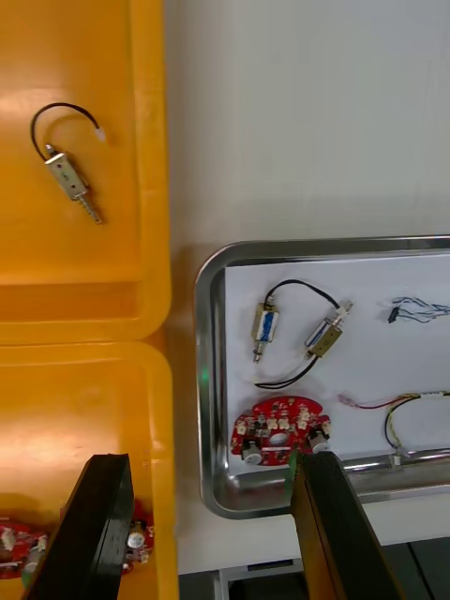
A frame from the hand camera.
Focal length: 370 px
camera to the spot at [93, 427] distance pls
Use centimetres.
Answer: 31.9 centimetres
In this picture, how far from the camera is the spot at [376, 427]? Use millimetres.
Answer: 363 millimetres
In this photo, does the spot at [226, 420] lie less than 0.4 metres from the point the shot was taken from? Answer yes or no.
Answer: Yes
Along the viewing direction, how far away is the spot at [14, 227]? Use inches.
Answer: 10.4 inches
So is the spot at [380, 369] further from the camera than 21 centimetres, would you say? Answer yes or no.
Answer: Yes
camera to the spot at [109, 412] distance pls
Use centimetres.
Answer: 31.7 centimetres
